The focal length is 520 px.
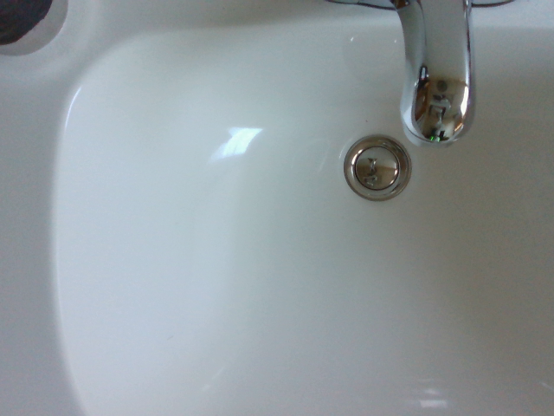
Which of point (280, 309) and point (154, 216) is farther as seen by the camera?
point (280, 309)

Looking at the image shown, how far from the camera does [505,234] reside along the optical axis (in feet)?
1.34

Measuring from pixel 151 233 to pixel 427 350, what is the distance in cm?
22.9

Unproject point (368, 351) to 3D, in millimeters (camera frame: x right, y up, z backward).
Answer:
(70, -115, -410)

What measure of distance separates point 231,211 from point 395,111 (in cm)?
15.4

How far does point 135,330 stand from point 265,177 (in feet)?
0.49

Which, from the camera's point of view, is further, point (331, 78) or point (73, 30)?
point (331, 78)

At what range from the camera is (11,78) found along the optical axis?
307 millimetres

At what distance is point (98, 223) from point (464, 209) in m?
0.28

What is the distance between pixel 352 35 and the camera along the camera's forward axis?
0.31 metres

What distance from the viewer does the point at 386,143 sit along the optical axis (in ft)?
1.43

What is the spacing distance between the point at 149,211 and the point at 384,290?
0.652 ft

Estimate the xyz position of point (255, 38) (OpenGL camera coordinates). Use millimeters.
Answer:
(-13, 97, -311)

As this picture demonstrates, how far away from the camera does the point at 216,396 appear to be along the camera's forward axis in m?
0.36

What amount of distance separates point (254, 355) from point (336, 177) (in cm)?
15.5

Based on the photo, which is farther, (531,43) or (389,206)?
(389,206)

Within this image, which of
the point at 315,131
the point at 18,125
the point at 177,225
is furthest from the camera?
the point at 315,131

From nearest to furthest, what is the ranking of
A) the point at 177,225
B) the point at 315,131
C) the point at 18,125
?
the point at 18,125 → the point at 177,225 → the point at 315,131

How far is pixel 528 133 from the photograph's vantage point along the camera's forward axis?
385 millimetres

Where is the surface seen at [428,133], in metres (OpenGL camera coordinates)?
(0.067, 0.031, -0.236)

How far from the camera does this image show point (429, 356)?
16.11 inches

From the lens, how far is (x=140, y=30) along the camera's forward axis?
0.31m

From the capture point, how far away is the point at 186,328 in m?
0.36
